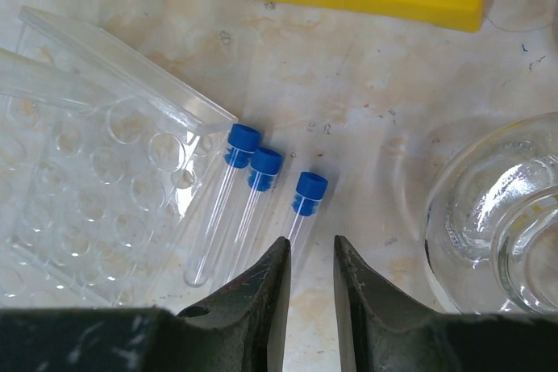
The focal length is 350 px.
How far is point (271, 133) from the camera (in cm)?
15.6
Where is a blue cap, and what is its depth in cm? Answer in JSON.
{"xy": [244, 136], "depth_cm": 14.8}
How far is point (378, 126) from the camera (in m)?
0.150
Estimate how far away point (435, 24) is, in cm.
13.7
